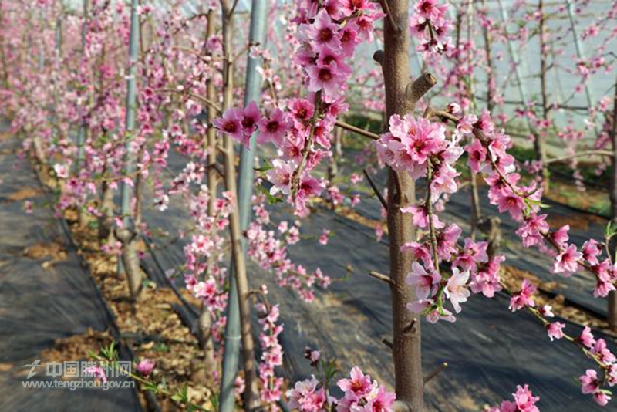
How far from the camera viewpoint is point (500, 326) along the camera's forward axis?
203 inches

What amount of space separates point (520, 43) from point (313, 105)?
12640 mm

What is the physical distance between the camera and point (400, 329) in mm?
1207

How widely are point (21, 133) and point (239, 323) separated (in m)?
15.0

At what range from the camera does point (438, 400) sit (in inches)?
159

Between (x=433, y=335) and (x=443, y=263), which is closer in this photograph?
(x=433, y=335)

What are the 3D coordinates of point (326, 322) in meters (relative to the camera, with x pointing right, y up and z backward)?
(0.22, -1.39, -5.31)

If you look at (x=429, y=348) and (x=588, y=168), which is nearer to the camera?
(x=429, y=348)

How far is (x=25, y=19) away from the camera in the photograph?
12758 millimetres

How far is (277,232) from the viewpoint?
7914 mm

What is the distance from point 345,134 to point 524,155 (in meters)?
5.59

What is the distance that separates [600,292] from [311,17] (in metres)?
1.15

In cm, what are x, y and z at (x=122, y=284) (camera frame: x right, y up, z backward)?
(-252, -106, -604)

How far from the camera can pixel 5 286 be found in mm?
5832

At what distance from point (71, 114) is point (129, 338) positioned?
16.6ft

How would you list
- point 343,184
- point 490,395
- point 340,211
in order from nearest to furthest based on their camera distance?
point 490,395
point 340,211
point 343,184

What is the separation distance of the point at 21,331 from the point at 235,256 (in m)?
3.67

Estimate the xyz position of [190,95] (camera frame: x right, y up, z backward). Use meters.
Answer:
(-0.78, 0.73, -2.95)

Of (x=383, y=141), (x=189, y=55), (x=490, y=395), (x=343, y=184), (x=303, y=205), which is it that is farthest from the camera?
(x=343, y=184)

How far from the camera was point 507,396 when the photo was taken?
13.3 feet

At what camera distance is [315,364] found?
168cm

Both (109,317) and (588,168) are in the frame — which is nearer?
(109,317)

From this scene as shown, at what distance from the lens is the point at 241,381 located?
12.3ft
